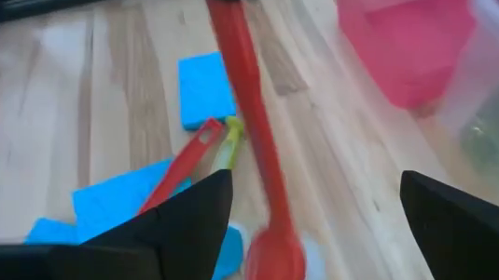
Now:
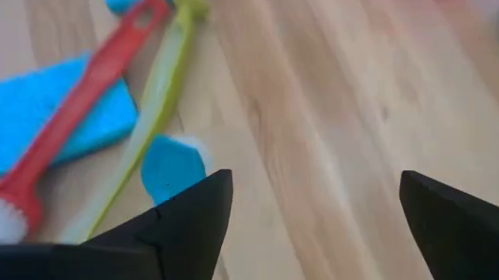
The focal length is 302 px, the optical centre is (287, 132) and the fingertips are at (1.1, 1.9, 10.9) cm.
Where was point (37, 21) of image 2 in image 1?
[134, 135]
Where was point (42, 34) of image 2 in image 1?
[137, 145]
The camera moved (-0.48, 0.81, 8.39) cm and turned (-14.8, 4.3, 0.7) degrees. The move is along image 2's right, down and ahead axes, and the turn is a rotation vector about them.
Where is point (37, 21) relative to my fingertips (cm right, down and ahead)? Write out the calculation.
In image 1: (134, 135)
Lens distortion: small
Without the rotation = (134, 135) rotated by (14.8, -4.3, -0.7) degrees = (98, 56)
Disparity in x = 98 − 37 = 61 px
Pixels from centre = 98 − 287 = -189 px
Depth = (focal length × move right − pixels from centre × move ahead) ÷ disparity = (302 × (-0.48) − (-189) × 8.39) ÷ 61 = (-144.96 − (-1585.71)) ÷ 61 = 1440.75 ÷ 61 = 23.6 cm
Right of the camera ≈ -19.8 cm
Down from the camera ≈ -8.8 cm
Offset = (right, down, depth) − fingertips = (-19.8, -8.8, 23.6) − (1.1, 1.9, 10.9) = (-20.9, -10.7, 12.7) cm
Would the fingertips close on that exact spot? no
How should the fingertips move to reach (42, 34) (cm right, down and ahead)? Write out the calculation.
In image 1: (137, 145)
Lens distortion: small
Without the rotation = (137, 145) rotated by (14.8, -4.3, -0.7) degrees = (103, 67)
Disparity in x = 103 − 42 = 61 px
Pixels from centre = 103 − 287 = -184 px
Depth = (focal length × move right − pixels from centre × move ahead) ÷ disparity = (302 × (-0.48) − (-184) × 8.39) ÷ 61 = (-144.96 − (-1543.76)) ÷ 61 = 1398.8 ÷ 61 = 22.9 cm
Right of the camera ≈ -18.8 cm
Down from the camera ≈ -7.5 cm
Offset = (right, down, depth) − fingertips = (-18.8, -7.5, 22.9) − (1.1, 1.9, 10.9) = (-19.9, -9.4, 12.0) cm
Would the fingertips close on that exact spot? no
